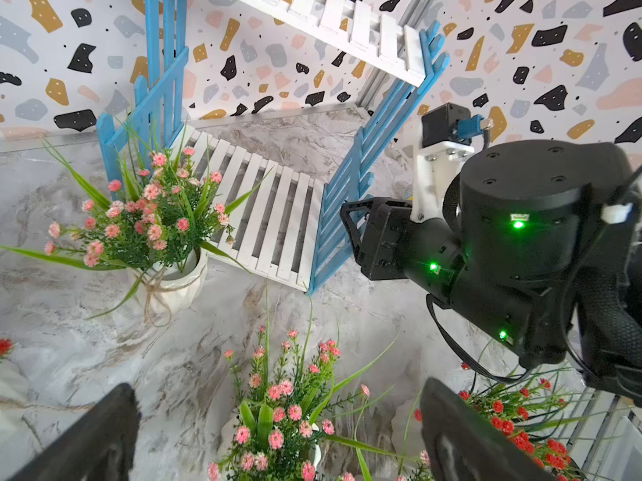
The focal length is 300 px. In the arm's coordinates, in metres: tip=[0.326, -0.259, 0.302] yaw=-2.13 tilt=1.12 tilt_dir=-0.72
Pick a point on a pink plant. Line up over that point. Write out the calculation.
Pink plant: pixel (276, 438)
Spot straight below the gripper: (194, 438)
Gap right in the picture ≈ 0.045 m
Gap up in the picture ≈ -0.005 m
Picture right, in the arm's axes = (cos(yaw), sin(yaw)) = (cos(-2.13), sin(-2.13)) = (-0.531, -0.848)
Picture up, in the arm's axes = (-sin(yaw), cos(yaw)) = (0.848, -0.531)
Move = gap right × picture right + gap up × picture up = 0.045 × (-0.531, -0.848) + (-0.005) × (0.848, -0.531) = (-0.028, -0.036) m
Target = tip + move = (0.326, -0.259) + (-0.028, -0.036) = (0.298, -0.295) m
Distance to move = √((-0.028)² + (-0.036)²) = 0.046 m
Lined up before the move (within 0.02 m)? 0.046 ≥ 0.02, so no
